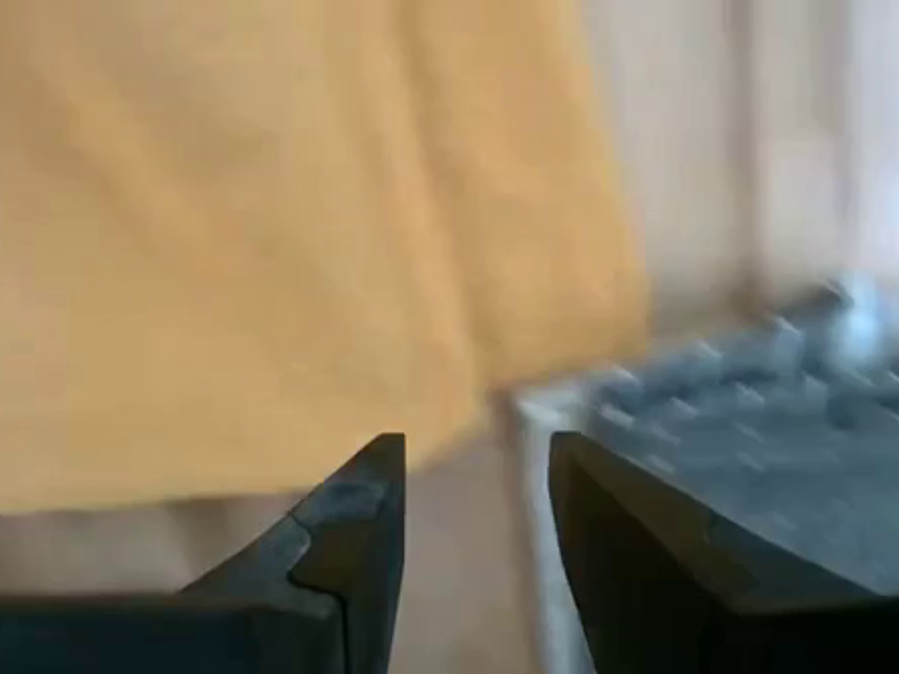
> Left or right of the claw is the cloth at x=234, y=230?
Left
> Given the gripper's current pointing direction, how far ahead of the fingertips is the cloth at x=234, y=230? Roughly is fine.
0.11 meters
